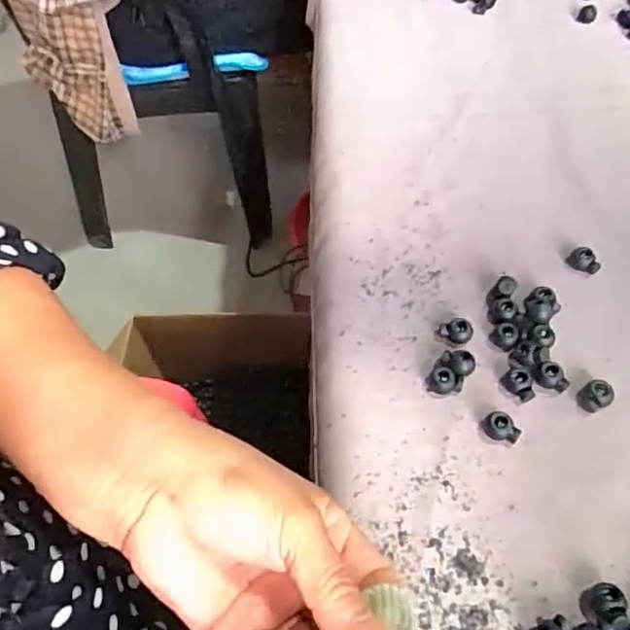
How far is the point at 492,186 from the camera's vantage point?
0.45 m

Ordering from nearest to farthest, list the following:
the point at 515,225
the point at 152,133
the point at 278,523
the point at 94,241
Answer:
1. the point at 278,523
2. the point at 515,225
3. the point at 94,241
4. the point at 152,133

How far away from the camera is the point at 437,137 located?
0.48m

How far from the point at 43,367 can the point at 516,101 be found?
43.1cm

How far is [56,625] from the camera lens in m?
0.25

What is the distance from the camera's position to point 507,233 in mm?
425

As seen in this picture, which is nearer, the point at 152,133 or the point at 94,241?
the point at 94,241

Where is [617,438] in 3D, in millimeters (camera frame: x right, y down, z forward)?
(170, 70, 337)

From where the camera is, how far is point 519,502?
31.6 centimetres

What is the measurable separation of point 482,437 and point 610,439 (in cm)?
7.2

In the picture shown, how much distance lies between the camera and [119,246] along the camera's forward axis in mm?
1165

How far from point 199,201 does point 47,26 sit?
0.59 metres

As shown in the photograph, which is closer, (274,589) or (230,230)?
(274,589)

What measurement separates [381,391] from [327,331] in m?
0.06

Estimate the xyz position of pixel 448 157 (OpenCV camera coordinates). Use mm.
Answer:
(104, -122, 467)

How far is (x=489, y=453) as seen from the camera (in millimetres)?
330

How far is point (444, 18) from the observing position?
0.59m

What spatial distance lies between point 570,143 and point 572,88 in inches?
2.89

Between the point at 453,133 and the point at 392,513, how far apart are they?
313mm

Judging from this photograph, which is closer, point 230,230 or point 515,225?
point 515,225

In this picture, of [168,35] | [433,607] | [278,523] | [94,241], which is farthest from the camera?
[94,241]

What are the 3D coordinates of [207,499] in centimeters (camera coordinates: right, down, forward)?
(-4.1, 7.1, 23.1)

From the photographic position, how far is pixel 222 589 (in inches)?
9.75
